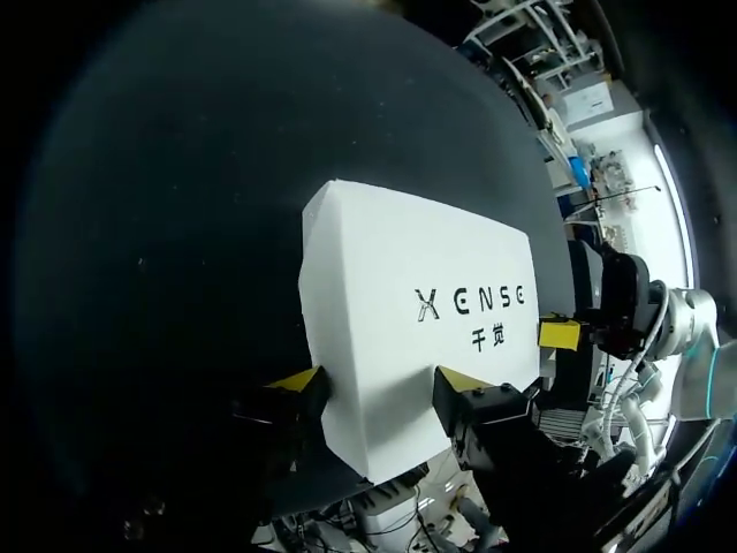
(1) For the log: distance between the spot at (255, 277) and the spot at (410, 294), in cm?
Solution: approximately 7.9 cm
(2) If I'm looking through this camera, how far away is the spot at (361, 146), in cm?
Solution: approximately 15.9 cm
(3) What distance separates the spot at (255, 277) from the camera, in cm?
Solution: approximately 11.3 cm
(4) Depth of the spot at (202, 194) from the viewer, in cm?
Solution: approximately 9.9 cm
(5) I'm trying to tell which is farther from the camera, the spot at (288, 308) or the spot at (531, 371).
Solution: the spot at (531, 371)
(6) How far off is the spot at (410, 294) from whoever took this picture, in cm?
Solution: approximately 11.6 cm
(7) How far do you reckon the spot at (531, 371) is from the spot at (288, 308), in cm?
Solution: approximately 22.0 cm
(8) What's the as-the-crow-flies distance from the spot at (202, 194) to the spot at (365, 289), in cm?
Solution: approximately 10.4 cm
